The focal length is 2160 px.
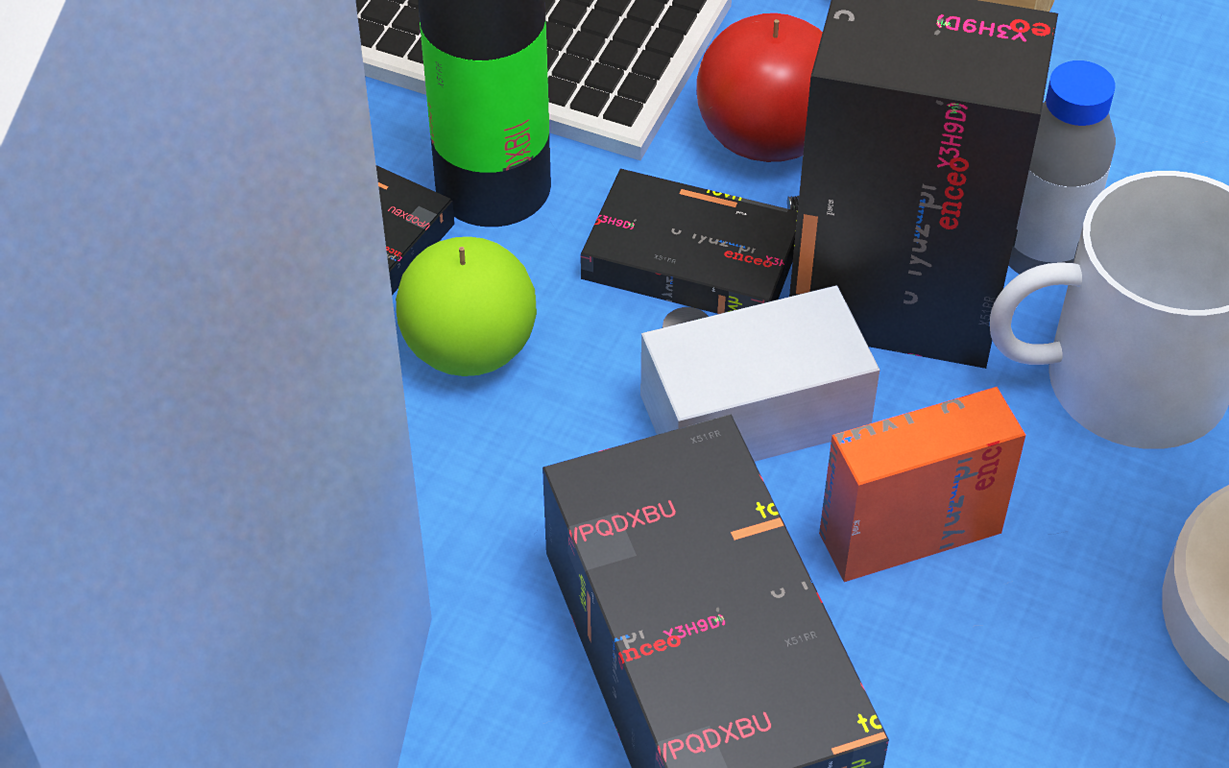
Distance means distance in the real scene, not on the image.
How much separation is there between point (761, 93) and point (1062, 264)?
0.189m

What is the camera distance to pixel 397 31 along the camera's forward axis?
1.168 meters

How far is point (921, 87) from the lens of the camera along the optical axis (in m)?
0.919

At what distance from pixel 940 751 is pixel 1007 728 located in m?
0.032

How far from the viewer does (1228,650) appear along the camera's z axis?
2.980 ft

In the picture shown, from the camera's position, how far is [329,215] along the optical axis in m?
0.673

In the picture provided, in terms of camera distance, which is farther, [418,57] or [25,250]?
[418,57]

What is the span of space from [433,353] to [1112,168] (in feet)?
1.237

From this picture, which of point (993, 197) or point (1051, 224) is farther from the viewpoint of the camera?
point (1051, 224)

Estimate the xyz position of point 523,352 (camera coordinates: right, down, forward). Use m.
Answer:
(-0.044, -0.015, 1.051)

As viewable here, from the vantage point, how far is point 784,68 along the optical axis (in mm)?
1078

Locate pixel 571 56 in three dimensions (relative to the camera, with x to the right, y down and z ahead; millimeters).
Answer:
(-23, -175, 1156)

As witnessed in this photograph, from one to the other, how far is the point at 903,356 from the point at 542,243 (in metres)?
0.192

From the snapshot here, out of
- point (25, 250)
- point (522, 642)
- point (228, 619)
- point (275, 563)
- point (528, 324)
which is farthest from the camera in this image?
point (528, 324)

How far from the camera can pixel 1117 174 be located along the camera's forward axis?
1.126 m

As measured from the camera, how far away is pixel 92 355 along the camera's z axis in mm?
465

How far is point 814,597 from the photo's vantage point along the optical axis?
88.4 cm

